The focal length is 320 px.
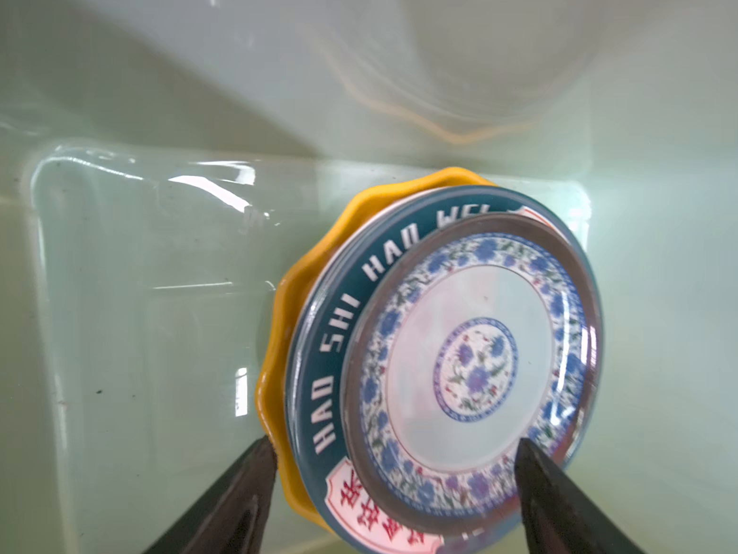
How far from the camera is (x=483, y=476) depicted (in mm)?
172

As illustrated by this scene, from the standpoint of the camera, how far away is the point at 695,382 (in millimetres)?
170

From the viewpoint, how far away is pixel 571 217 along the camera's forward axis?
220 millimetres

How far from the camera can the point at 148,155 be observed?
0.14 meters

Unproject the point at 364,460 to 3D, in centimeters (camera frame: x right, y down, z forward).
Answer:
(-0.1, 7.8, 14.7)

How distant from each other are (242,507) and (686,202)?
0.25 metres

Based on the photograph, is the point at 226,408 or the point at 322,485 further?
the point at 226,408

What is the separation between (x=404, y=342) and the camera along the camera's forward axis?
0.497 feet

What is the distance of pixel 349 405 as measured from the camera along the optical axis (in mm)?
142

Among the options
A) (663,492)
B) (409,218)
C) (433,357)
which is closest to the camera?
(409,218)

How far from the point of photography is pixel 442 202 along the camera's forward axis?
0.14 meters

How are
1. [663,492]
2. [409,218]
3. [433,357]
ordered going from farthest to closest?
1. [663,492]
2. [433,357]
3. [409,218]

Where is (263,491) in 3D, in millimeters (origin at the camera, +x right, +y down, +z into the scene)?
(-28, 54, 90)

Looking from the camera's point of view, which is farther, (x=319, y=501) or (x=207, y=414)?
(x=207, y=414)

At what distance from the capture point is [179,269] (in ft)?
0.50

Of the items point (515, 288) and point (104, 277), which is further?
point (515, 288)

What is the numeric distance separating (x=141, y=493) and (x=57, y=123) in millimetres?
153

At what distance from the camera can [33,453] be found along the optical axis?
5.42 inches

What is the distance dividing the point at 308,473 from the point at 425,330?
3.04 inches

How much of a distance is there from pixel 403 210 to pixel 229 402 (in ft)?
0.40

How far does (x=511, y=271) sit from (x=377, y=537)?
0.453 feet

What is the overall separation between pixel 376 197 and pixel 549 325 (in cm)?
12.0

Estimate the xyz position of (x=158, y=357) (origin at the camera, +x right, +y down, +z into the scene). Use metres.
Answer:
(-0.095, 0.034, 0.154)
